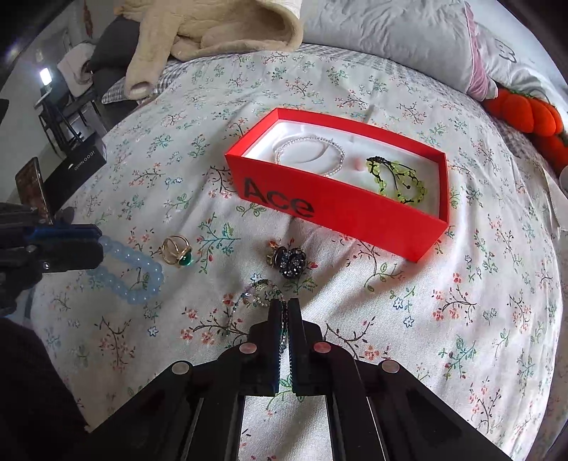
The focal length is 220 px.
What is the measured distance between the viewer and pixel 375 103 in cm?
30.5

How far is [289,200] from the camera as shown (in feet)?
0.591

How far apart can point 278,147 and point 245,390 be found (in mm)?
198

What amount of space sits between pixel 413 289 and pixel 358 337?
58 mm

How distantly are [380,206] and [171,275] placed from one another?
17.6 centimetres

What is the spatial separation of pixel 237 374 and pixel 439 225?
14.2 centimetres

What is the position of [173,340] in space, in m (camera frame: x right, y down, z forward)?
(-0.087, 0.072, 0.146)

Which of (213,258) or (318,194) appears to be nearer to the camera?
(318,194)

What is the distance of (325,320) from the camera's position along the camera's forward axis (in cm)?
14.9

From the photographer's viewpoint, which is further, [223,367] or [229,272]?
[229,272]

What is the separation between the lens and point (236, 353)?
75 mm

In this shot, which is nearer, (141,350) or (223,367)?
(223,367)

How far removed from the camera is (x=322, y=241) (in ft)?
0.577

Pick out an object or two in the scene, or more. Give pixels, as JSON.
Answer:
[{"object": "pale blue bead bracelet", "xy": [131, 271]}]

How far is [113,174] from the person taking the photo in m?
0.247

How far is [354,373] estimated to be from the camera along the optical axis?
6.4 centimetres

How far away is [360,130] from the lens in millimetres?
180

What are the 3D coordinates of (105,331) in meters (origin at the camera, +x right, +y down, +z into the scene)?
(-0.169, 0.077, 0.144)
